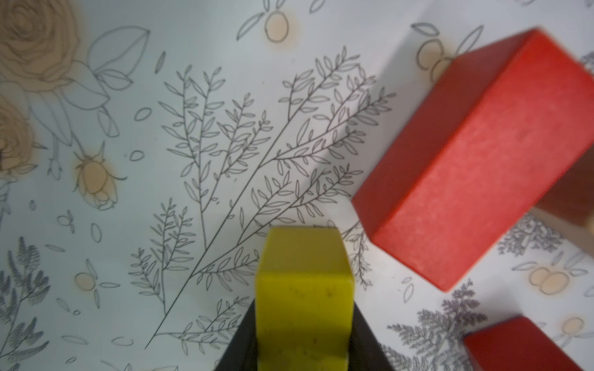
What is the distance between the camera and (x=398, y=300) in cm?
10.2

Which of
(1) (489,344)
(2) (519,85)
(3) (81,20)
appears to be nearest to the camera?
(2) (519,85)

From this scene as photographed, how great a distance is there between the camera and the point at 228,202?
0.09 metres

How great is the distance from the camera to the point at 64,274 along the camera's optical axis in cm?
10.6

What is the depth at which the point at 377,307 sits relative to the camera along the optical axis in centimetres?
10.3

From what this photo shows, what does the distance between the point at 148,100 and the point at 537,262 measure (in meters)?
0.17

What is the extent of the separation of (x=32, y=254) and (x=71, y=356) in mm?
56

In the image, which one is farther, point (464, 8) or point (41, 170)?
point (41, 170)

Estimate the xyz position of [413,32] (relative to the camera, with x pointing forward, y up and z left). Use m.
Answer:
(0.073, 0.047, -0.038)

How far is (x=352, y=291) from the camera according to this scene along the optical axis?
70mm

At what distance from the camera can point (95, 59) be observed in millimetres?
80

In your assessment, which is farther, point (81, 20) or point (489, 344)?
point (489, 344)

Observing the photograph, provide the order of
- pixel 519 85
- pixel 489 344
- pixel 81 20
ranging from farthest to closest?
pixel 489 344
pixel 81 20
pixel 519 85

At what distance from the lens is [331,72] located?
77 millimetres

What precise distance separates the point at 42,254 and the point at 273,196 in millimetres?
107

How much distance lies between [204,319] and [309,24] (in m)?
0.12

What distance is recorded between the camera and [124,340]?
115 millimetres

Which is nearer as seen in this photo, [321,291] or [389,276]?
[321,291]

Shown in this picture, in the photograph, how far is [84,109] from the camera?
0.278ft

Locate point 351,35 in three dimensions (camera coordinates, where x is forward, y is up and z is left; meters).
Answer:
(0.074, 0.047, -0.018)

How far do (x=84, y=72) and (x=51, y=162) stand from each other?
0.04 meters

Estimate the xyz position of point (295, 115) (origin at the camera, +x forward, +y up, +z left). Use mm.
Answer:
(82, 24, 1)

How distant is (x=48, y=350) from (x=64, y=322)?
22 millimetres
